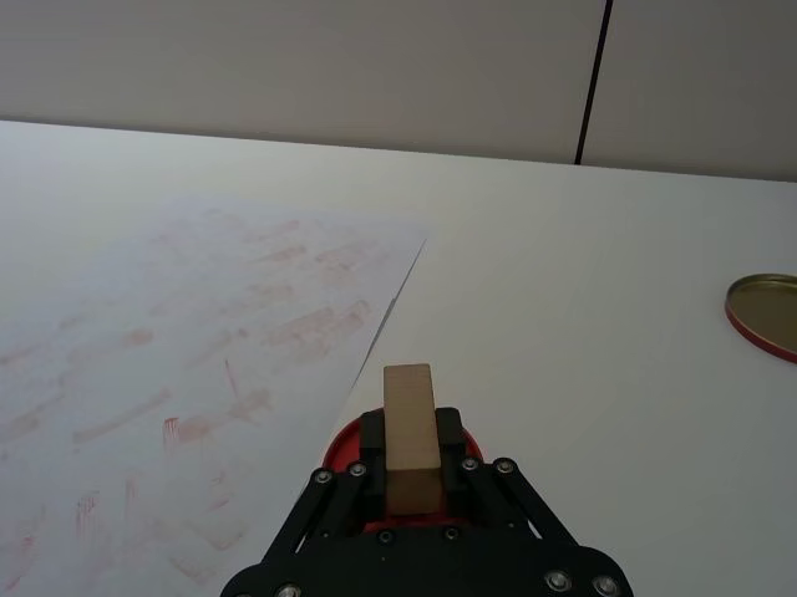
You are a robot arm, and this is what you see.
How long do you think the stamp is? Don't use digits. Five centimetres
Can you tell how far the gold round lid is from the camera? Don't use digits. Twenty-five centimetres
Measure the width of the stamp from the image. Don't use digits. Two centimetres
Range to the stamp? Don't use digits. Seventeen centimetres
